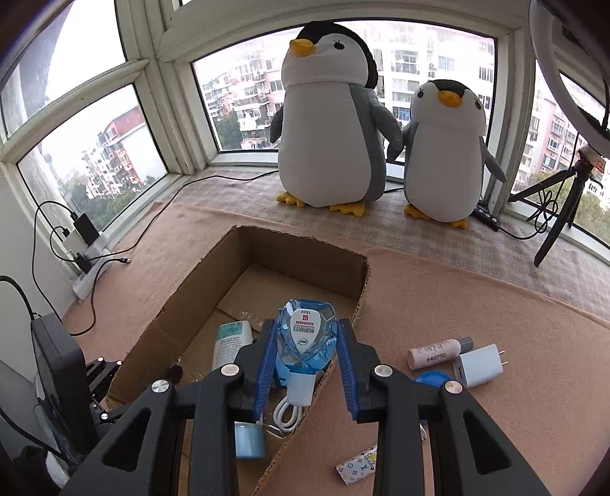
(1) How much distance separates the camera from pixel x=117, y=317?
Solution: Somewhere near 28.3 centimetres.
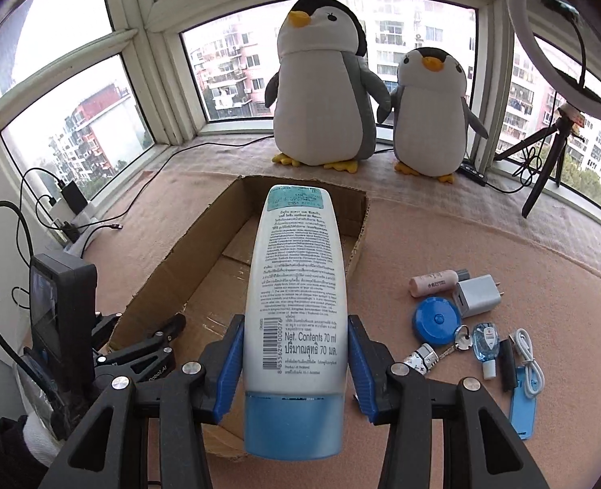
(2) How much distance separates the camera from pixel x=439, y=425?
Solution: Somewhere near 14.7 centimetres.
